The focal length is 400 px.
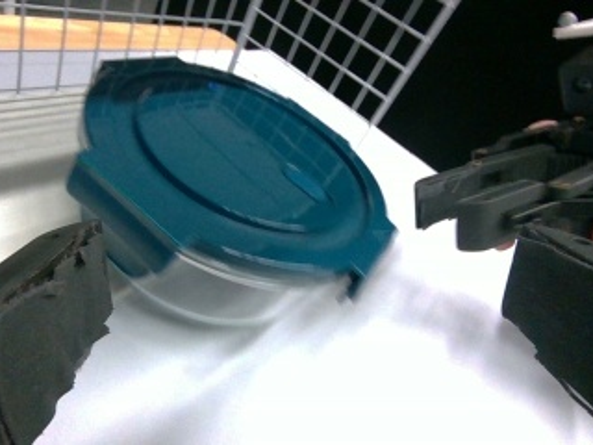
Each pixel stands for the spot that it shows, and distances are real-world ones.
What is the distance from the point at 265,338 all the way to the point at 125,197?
11.5 centimetres

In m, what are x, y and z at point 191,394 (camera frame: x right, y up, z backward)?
(-0.047, -0.076, -0.176)

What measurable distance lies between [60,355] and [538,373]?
346 mm

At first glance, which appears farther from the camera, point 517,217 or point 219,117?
point 219,117

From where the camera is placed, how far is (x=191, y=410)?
170 mm

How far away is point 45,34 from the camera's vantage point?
1.042ft

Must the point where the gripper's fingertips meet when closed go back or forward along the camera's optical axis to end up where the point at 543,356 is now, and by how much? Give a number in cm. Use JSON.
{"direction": "back", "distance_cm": 2.8}

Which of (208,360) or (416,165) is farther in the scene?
(416,165)

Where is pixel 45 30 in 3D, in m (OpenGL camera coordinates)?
(-0.212, 0.162, -0.323)

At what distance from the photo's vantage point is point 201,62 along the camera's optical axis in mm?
440

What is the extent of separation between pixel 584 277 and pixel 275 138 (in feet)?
0.572

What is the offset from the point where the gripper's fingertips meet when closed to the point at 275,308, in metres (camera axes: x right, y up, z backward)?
(-0.014, -0.043, -0.122)

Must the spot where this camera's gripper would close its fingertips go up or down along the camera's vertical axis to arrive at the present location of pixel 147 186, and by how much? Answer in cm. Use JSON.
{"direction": "up", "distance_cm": 2.1}

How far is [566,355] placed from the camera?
0.081m

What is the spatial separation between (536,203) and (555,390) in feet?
0.649

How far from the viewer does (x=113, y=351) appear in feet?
0.563

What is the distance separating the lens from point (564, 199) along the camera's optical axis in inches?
7.19

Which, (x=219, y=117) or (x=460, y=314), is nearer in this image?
(x=219, y=117)

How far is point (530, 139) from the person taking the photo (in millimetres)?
246

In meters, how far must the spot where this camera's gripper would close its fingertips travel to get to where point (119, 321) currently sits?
0.116

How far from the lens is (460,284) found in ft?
1.168

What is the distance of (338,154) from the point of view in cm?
23.6

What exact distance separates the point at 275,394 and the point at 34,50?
29.7 centimetres

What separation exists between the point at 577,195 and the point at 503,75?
51.3 centimetres

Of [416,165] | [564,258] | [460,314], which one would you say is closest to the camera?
[564,258]

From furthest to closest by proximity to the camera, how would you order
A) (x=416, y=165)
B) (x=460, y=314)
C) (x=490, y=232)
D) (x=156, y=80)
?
(x=416, y=165) > (x=460, y=314) > (x=156, y=80) > (x=490, y=232)

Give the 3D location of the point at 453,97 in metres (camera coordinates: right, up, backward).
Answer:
(0.247, 0.199, -0.654)
